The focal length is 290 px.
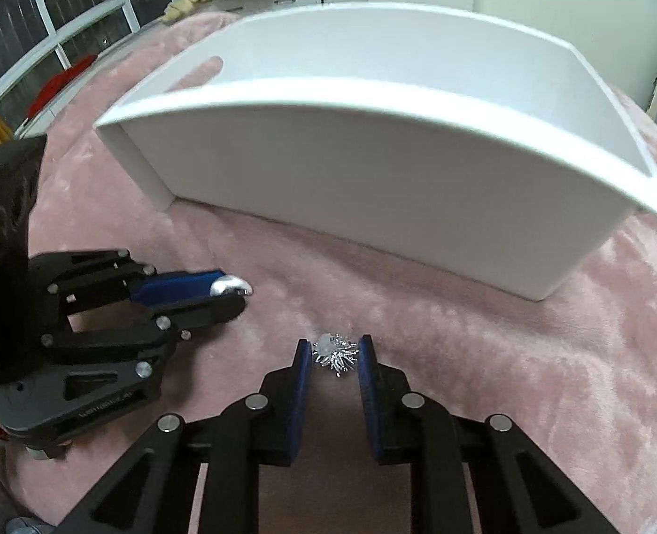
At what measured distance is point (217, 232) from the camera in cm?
18.4

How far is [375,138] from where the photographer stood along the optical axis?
0.276 feet

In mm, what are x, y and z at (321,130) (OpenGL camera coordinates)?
(-3, 46, -90)

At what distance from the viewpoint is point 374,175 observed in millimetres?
102

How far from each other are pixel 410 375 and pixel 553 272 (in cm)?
8.0

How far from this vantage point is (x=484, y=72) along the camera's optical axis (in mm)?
157

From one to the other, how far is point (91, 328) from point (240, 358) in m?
0.133

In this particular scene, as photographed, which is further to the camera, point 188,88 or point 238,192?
point 188,88

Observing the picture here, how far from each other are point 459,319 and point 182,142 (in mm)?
169

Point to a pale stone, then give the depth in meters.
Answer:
(335, 355), 0.127 meters

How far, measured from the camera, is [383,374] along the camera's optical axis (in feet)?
0.307

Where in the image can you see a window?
(54, 31)

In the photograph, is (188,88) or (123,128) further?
(188,88)

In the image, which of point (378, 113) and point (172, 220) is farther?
point (172, 220)

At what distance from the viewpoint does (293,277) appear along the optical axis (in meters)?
0.157

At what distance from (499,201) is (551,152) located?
0.034 meters

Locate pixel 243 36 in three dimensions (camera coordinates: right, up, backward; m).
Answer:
(-0.083, 0.221, -0.202)

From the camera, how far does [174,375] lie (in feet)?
0.448

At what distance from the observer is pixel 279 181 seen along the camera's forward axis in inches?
5.23
